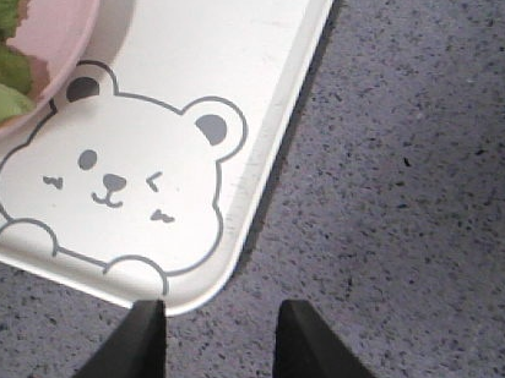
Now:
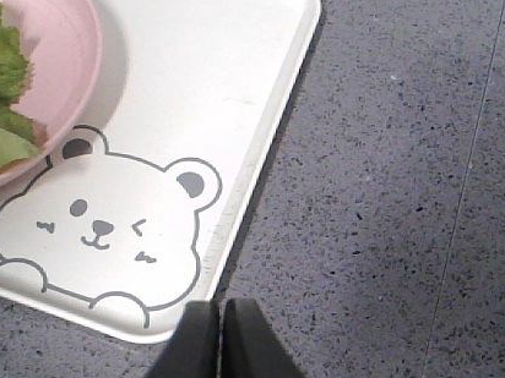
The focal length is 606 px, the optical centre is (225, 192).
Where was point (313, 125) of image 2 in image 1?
[355, 50]
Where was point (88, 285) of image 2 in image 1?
[102, 248]
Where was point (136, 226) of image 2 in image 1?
[151, 181]
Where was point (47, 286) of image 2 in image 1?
[57, 250]
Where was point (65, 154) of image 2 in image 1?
[70, 97]
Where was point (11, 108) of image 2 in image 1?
[7, 43]
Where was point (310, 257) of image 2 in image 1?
[348, 212]
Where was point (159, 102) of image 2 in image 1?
[174, 27]
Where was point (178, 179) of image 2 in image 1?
[197, 123]
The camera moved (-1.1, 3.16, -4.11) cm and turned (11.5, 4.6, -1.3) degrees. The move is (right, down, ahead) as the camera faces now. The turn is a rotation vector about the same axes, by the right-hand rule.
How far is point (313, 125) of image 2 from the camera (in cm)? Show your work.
Match in image 1: (355, 50)
Lens distortion: small
With the camera's turn undone = (355, 50) rotated by (-11.5, -4.6, 1.3) degrees = (304, 178)
Disparity in y = 178 - 125 = 53 px
Pixels from centre = 178 - 192 = -14 px
Depth = (focal length * move down - pixels from centre * move ahead) / disparity = (606 * 3.16 - (-14) * (-4.11)) / 53 = (1914.96 - 57.54) / 53 = 1857.42 / 53 = 35.0 cm
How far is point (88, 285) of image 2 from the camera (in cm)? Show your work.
Match in image 1: (102, 248)
Lens distortion: small
With the camera's turn undone = (102, 248) rotated by (-11.5, -4.6, 1.3) degrees = (41, 374)
Disparity in y = 374 - 285 = 89 px
Pixels from centre = 374 - 192 = 182 px
Depth = (focal length * move down - pixels from centre * move ahead) / disparity = (606 * 3.16 - 182 * (-4.11)) / 89 = (1914.96 - (-748.02)) / 89 = 2662.98 / 89 = 29.9 cm
